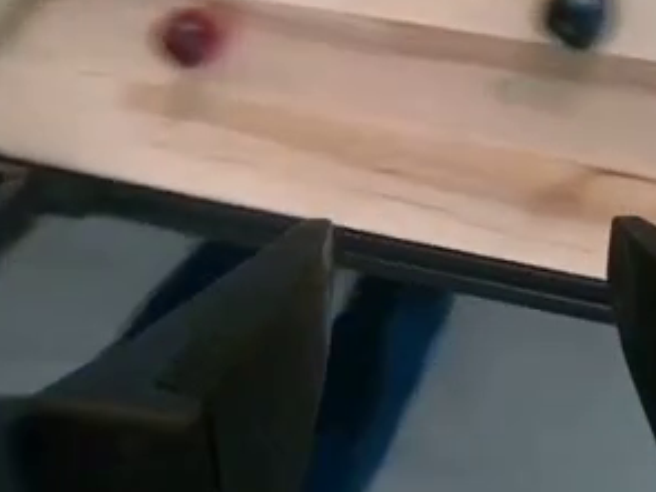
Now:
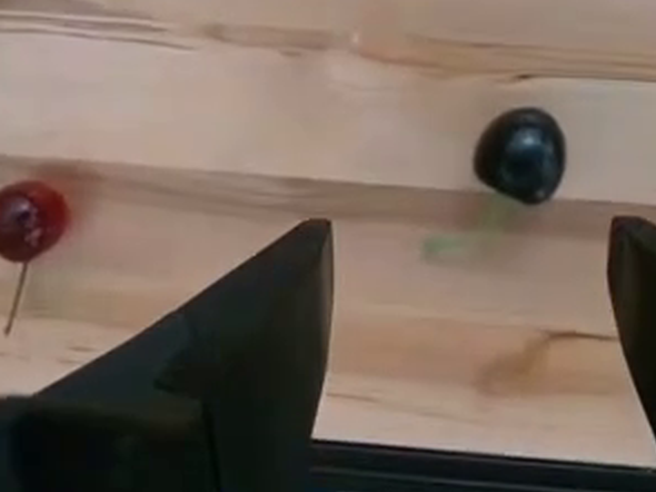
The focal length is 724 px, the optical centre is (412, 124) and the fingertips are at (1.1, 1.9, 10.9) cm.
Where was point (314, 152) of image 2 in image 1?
[410, 1]
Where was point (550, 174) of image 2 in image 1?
[600, 33]
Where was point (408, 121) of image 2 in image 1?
out of view
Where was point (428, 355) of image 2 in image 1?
[489, 177]
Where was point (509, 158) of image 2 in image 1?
[567, 16]
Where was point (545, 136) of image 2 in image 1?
[599, 0]
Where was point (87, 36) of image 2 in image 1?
out of view
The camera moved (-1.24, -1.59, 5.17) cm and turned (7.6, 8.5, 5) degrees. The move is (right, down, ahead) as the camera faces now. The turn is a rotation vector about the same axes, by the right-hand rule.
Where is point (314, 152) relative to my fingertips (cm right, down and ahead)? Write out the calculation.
In image 1: (410, 1)
Lens distortion: small
With the camera's turn undone = (410, 1) rotated by (-7.6, -8.5, -5) degrees = (296, 103)
Disparity in y = 103 - 152 = -49 px
Pixels from centre = 103 - 124 = -21 px
Depth = (focal length · move down - pixels from centre · move ahead) / disparity = (724 · (-1.59) - (-21) · 5.17) / (-49) = (-1151.16 - (-108.57)) / (-49) = -1042.59 / (-49) = 21.3 cm
Right of the camera = (x - centre x) · depth / focal length = (314 - 412) · 21.3 / 724 = -2.9 cm
Down from the camera = (y - centre y) · depth / focal length = (152 - 124) · 21.3 / 724 = 0.8 cm
Offset = (right, down, depth) - fingertips = (-2.9, 0.8, 21.3) - (1.1, 1.9, 10.9) = (-4.0, -1.1, 10.4) cm
Would the fingertips close on that exact spot? no
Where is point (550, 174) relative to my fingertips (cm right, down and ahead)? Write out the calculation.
In image 1: (600, 33)
Lens distortion: small
With the camera's turn undone = (600, 33) rotated by (-7.6, -8.5, -5) degrees = (484, 120)
Disparity in x = 484 - 550 = -66 px
Pixels from centre = 484 - 412 = 72 px
Depth = (focal length · move right - pixels from centre · move ahead) / disparity = (724 · (-1.24) - 72 · 5.17) / (-66) = (-897.76 - 372.24) / (-66) = -1270 / (-66) = 19.2 cm
Right of the camera = (x - centre x) · depth / focal length = (550 - 412) · 19.2 / 724 = 3.7 cm
Down from the camera = (y - centre y) · depth / focal length = (174 - 124) · 19.2 / 724 = 1.3 cm
Offset = (right, down, depth) - fingertips = (3.7, 1.3, 19.2) - (1.1, 1.9, 10.9) = (2.6, -0.6, 8.3) cm
Would the fingertips close on that exact spot? no
